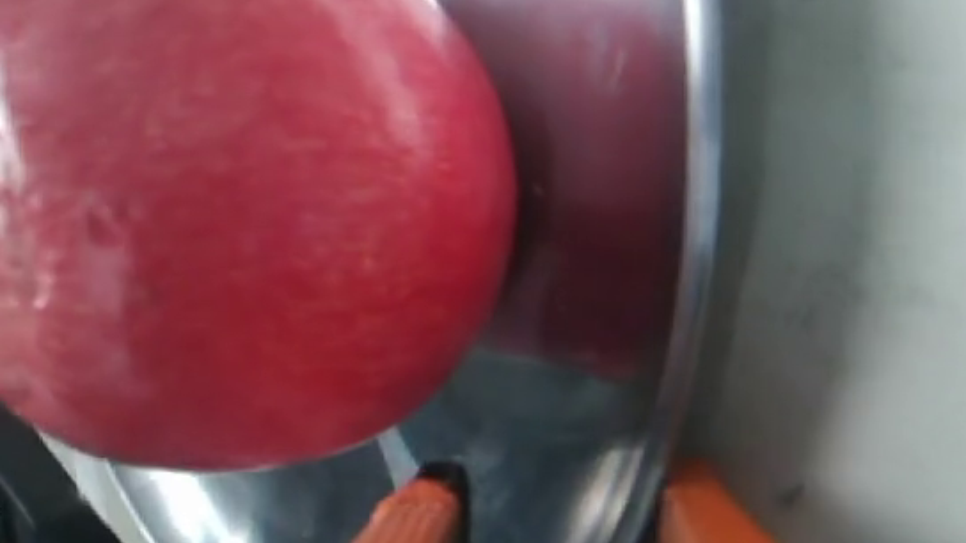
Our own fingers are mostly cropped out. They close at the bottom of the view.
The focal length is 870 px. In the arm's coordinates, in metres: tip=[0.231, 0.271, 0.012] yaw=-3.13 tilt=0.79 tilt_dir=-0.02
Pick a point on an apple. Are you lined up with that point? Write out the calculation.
Apple: pixel (233, 171)
Spot straight below the gripper: (623, 491)
Error right in the picture ≈ -0.023 m
Error up in the picture ≈ 0.049 m
Picture right, in the arm's axes = (cos(yaw), sin(yaw)) = (cos(-3.13), sin(-3.13)) = (-1.000, -0.012)
Picture up, in the arm's axes = (-sin(yaw), cos(yaw)) = (0.012, -1.000)
Move = error right * picture right + error up * picture up = -0.023 * (-1.000, -0.012) + 0.049 * (0.012, -1.000) = (0.024, -0.049) m
Goal = tip + move = (0.231, 0.271) + (0.024, -0.049) = (0.255, 0.222) m
Length of the move = sqrt(0.024^2 + (-0.049)^2) = 0.055 m
Lined up (within 0.02 m)? 0.055 >= 0.02, so no
